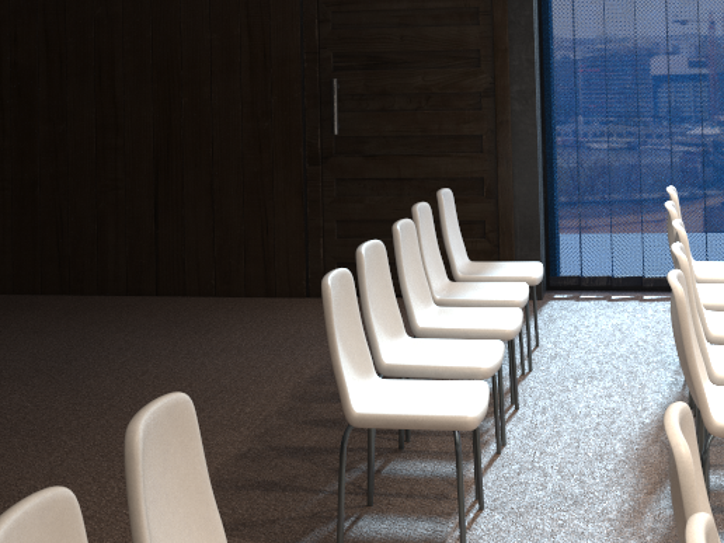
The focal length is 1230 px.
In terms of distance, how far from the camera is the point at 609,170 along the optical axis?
815 centimetres

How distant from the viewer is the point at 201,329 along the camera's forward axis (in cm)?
778

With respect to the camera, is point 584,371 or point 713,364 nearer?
point 713,364

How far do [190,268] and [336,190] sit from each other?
116 cm

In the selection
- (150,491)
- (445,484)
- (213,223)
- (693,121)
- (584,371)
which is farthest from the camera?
(213,223)

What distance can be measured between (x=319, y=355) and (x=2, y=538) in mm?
4794

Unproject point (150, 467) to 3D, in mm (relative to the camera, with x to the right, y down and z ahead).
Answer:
(-466, 421, 2931)

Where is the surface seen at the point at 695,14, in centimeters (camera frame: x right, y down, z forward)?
(220, -165, 787)

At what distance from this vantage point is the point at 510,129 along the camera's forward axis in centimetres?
805

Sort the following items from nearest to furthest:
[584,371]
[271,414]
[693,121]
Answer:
[271,414] → [584,371] → [693,121]

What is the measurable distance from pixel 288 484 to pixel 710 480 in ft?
5.32

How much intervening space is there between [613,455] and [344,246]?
354 centimetres

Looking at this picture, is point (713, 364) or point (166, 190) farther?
point (166, 190)

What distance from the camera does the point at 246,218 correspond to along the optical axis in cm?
857

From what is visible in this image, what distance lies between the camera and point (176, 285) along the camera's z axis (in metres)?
8.77

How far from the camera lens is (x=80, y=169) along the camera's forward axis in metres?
8.78

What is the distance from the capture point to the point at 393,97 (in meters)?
8.24

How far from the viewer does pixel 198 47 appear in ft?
27.7

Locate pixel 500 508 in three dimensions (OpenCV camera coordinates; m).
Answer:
(0.51, 0.84, 4.75)

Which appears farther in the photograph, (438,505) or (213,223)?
(213,223)

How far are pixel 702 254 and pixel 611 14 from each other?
66.2 inches

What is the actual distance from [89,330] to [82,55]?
201 cm

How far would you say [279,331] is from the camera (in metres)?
7.63
